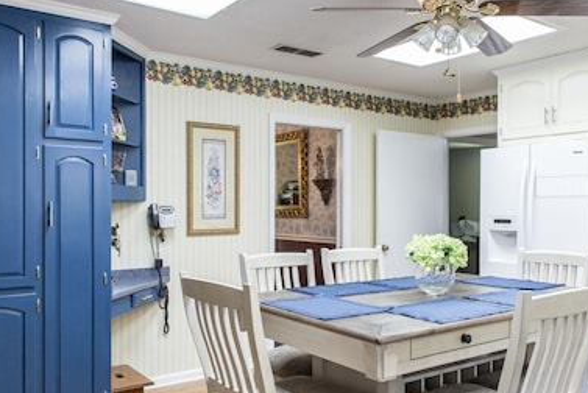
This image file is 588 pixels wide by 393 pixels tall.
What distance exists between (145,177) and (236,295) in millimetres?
2421

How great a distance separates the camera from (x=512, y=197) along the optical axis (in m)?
4.07

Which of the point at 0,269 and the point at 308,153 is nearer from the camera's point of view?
the point at 0,269

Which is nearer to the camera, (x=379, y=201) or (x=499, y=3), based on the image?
(x=499, y=3)

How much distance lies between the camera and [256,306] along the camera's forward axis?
1.67m

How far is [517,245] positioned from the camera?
4.09 m

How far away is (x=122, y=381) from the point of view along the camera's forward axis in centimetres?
345

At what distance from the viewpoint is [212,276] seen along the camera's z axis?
4249mm

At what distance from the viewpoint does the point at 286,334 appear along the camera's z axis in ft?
6.76

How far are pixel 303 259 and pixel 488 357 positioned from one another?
1129 millimetres

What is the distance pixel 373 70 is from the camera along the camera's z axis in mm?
4392

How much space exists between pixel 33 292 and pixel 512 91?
3425mm

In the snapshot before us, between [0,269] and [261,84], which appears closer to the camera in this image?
[0,269]

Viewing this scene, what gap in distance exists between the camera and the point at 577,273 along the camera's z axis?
111 inches

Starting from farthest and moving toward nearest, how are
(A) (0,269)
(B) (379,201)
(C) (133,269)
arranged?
(B) (379,201), (C) (133,269), (A) (0,269)

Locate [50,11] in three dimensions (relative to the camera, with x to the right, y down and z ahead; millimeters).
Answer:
(-1236, -939, 3110)

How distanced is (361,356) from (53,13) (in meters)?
2.46

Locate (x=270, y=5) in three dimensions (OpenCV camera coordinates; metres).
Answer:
(-0.11, -0.97, 3.03)

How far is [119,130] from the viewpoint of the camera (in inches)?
147

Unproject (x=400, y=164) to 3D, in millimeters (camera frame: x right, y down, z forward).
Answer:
(923, -274, 4988)

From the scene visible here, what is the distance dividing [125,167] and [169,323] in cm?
112

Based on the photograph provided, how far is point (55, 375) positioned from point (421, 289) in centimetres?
197

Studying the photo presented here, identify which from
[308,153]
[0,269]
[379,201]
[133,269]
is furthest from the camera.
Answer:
[308,153]
